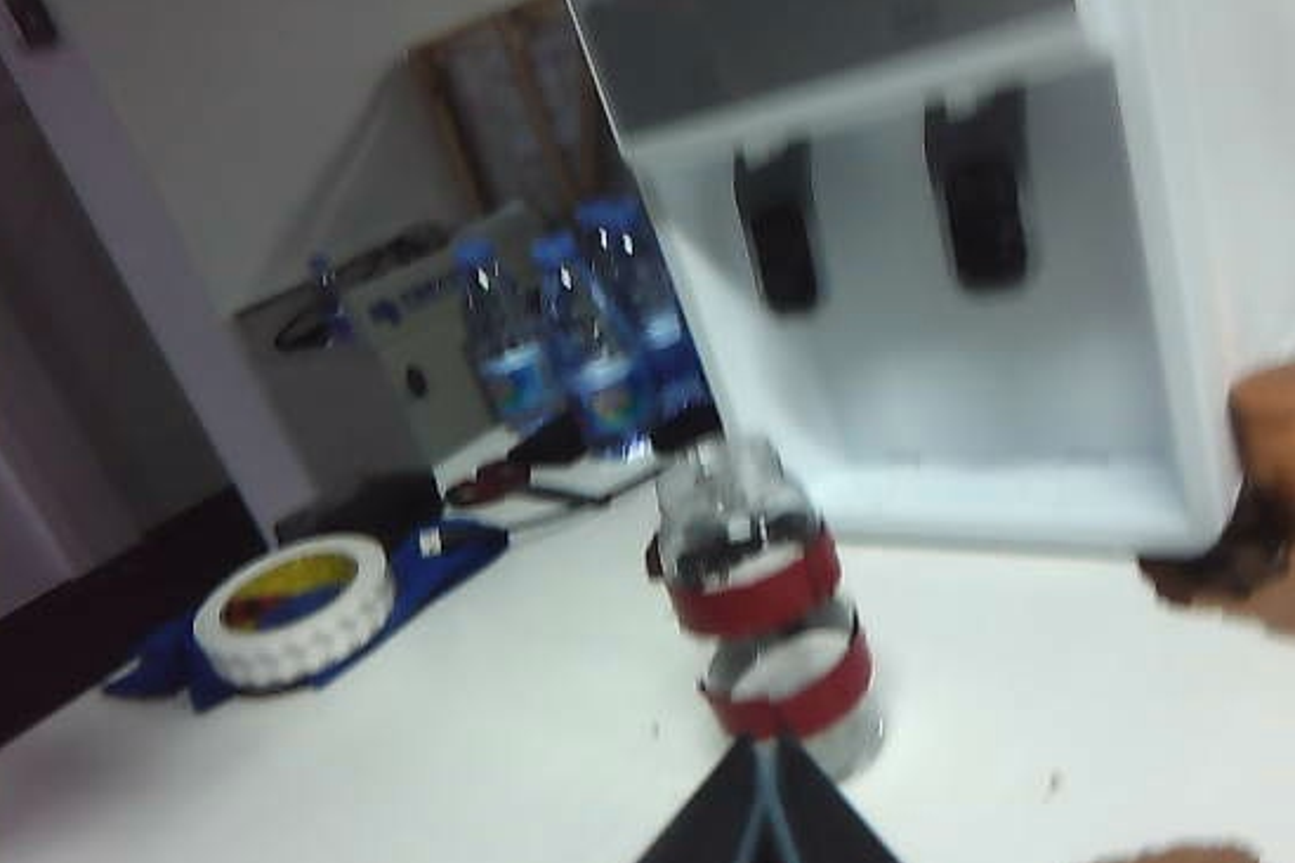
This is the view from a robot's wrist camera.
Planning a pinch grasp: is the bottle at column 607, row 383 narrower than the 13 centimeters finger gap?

yes

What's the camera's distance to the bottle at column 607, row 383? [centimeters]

~77.0 centimeters

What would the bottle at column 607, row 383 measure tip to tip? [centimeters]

~16.5 centimeters

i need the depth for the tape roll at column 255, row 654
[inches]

~24.2 inches

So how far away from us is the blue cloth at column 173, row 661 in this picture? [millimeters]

~718 millimeters

